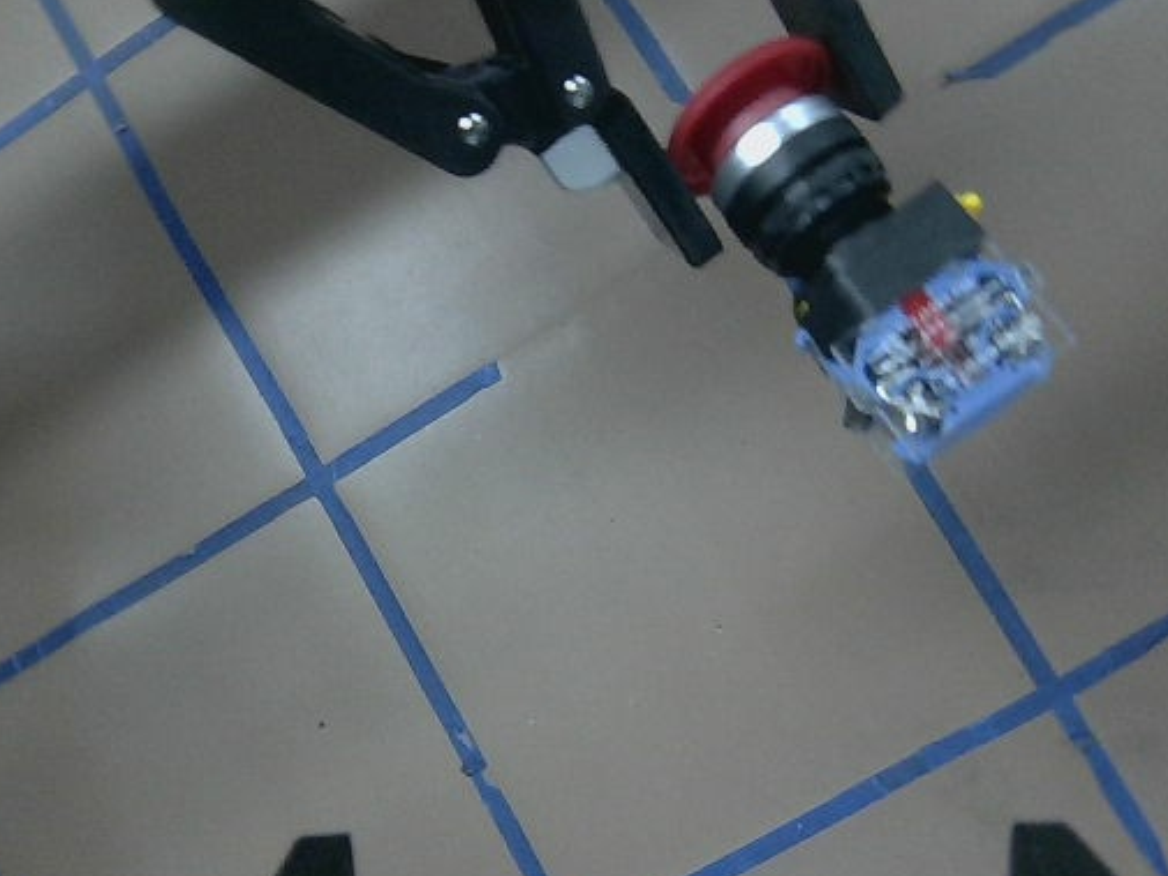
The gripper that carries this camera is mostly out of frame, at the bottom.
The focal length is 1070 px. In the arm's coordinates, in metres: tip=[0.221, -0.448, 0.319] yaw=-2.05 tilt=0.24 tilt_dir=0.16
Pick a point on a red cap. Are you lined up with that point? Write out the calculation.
Red cap: at (780, 72)
Going straight down, the gripper lands at: (733, 666)
Error right in the picture ~ 0.023 m
Error up in the picture ~ 0.172 m
Picture right, in the arm's axes = (cos(yaw), sin(yaw)) = (cos(-2.05), sin(-2.05)) = (-0.461, -0.887)
Picture up, in the arm's axes = (-sin(yaw), cos(yaw)) = (0.887, -0.461)
Move = error right * picture right + error up * picture up = 0.023 * (-0.461, -0.887) + 0.172 * (0.887, -0.461) = (0.142, -0.100) m
Target = tip + move = (0.221, -0.448) + (0.142, -0.100) = (0.363, -0.548) m
Distance to move = sqrt(0.142**2 + (-0.100)**2) = 0.174 m
Lined up (within 0.02 m)? 0.174 >= 0.02, so no
